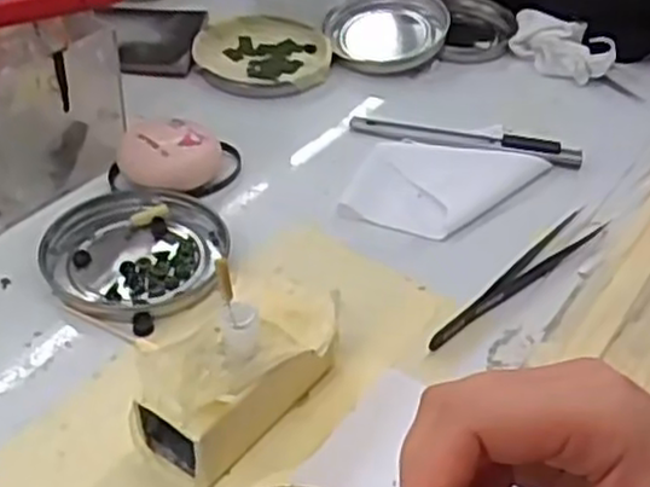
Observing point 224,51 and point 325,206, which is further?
point 224,51

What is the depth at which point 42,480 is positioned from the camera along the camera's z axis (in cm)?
30.6

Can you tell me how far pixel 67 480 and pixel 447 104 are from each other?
294 mm

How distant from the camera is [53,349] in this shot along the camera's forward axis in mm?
350

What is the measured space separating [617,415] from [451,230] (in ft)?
0.652

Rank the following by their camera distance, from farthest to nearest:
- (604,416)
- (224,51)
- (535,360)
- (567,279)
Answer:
(224,51) > (567,279) > (535,360) > (604,416)

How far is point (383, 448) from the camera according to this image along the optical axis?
0.315 meters

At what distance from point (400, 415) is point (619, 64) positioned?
317mm

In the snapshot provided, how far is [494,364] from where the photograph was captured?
0.351 m

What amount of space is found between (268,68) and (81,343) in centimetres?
22.9

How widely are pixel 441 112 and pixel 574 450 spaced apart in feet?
0.957

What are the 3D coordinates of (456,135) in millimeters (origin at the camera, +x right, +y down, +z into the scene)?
(72, -58, 464)

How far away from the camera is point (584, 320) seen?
0.366m

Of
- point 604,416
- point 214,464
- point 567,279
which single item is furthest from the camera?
point 567,279

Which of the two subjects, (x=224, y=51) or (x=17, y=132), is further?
(x=224, y=51)

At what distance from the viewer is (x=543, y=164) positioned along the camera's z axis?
1.478 feet

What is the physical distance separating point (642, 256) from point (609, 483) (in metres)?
0.198

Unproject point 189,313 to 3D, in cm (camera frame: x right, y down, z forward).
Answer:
(-5.7, 3.0, 36.3)

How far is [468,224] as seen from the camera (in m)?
0.415

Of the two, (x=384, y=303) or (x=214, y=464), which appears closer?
(x=214, y=464)

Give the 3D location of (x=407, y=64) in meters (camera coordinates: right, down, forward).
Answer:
(0.051, -0.107, 0.519)

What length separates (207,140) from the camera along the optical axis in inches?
16.80

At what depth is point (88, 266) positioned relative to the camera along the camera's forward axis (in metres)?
0.388
